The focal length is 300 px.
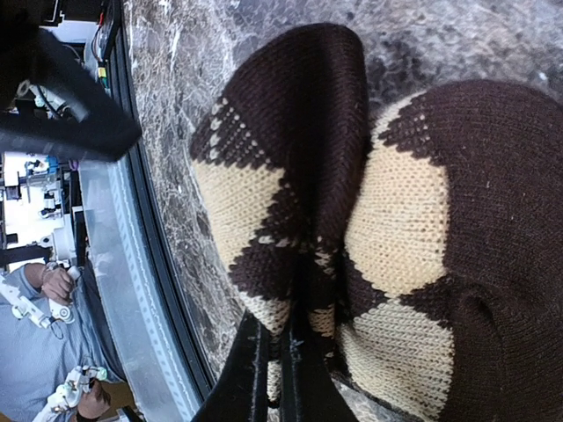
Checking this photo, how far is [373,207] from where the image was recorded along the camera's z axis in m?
0.06

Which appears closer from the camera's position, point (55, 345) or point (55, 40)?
point (55, 40)

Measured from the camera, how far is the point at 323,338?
0.257 feet

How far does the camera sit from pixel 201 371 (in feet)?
0.62

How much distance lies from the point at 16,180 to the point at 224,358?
10.833 feet

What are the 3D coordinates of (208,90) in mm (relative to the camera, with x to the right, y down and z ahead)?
(-30, -58, 134)

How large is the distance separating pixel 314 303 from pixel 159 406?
0.38m

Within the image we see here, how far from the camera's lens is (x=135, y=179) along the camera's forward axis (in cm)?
23.8

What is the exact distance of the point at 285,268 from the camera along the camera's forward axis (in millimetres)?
69

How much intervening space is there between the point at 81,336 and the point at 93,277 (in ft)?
0.66

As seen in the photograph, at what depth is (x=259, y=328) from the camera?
6.4cm

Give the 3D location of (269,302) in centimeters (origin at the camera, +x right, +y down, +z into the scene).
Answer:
(-0.1, 2.2, 7.0)

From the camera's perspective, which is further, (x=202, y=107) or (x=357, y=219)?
(x=202, y=107)

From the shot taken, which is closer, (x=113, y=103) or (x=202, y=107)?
(x=113, y=103)

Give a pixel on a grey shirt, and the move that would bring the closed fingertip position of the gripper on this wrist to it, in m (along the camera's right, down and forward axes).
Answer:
[35,352], offset (-0.755, 0.416, 0.601)

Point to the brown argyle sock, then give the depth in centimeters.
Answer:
[405, 220], 5.5 centimeters

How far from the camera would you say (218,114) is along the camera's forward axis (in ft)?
0.20

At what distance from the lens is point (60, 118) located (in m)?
0.06

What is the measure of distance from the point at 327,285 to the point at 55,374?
1.06m
